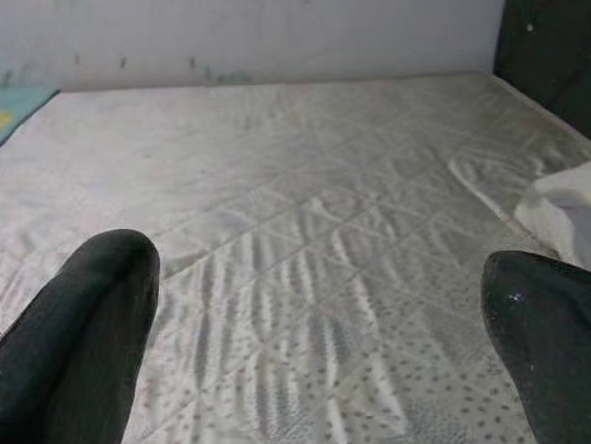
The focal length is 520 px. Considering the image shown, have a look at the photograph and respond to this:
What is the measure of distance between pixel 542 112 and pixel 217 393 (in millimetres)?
1008

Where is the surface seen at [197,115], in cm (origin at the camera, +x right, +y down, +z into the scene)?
(-22.7, -24.7, 120.4)

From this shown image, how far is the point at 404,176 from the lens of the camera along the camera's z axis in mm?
938

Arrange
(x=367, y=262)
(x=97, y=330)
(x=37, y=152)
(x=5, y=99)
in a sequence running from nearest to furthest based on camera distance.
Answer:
(x=97, y=330)
(x=367, y=262)
(x=37, y=152)
(x=5, y=99)

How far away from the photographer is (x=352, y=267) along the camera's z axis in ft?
2.324

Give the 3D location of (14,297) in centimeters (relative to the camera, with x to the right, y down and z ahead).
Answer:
(-36.4, 9.7, 66.4)

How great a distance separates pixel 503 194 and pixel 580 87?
0.376 m

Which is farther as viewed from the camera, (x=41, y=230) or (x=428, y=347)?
(x=41, y=230)

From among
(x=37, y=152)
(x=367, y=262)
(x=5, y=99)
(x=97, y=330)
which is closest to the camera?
(x=97, y=330)

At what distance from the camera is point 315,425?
0.496 metres

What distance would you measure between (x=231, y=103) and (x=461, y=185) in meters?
0.609

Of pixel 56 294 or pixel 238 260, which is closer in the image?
pixel 56 294

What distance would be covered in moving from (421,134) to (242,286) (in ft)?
1.985

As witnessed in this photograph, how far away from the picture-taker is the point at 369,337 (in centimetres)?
59.7

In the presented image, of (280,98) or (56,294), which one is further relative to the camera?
(280,98)

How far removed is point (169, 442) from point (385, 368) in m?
0.234

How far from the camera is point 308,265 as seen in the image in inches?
28.09

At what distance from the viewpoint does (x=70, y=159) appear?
1009mm

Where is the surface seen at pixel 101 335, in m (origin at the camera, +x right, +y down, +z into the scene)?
(-0.028, 0.016, 0.073)

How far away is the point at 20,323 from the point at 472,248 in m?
0.743

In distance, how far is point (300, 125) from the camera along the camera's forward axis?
1147 mm

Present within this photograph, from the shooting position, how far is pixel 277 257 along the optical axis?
2.389 feet

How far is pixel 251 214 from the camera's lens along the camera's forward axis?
2.709 feet
